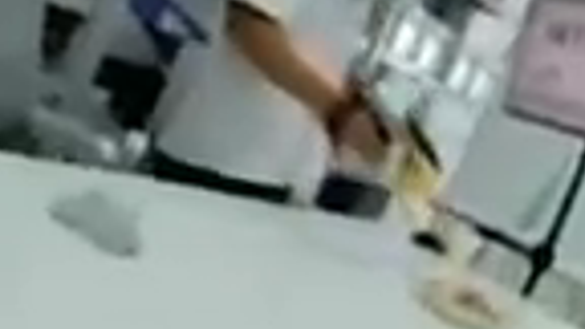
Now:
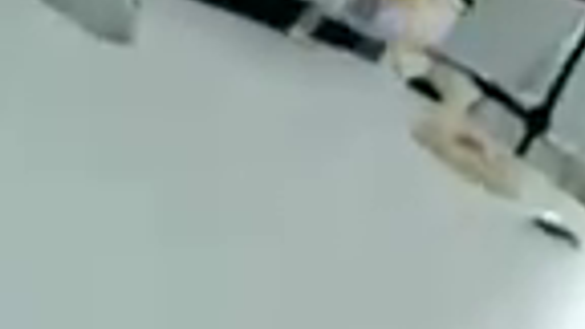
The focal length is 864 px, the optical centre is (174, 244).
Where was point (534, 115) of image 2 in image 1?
[538, 252]
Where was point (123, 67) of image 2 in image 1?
[134, 280]
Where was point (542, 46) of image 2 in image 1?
[542, 180]
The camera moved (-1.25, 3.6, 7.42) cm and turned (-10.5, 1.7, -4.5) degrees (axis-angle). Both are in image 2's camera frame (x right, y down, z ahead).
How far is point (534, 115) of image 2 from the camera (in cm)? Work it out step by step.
In image 1: (538, 252)
Lens distortion: too large to triangulate
Depth by eye ~ 202.2 cm
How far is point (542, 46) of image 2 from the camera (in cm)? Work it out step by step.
In image 1: (542, 180)
Lens distortion: too large to triangulate
Depth by eye ~ 205.2 cm
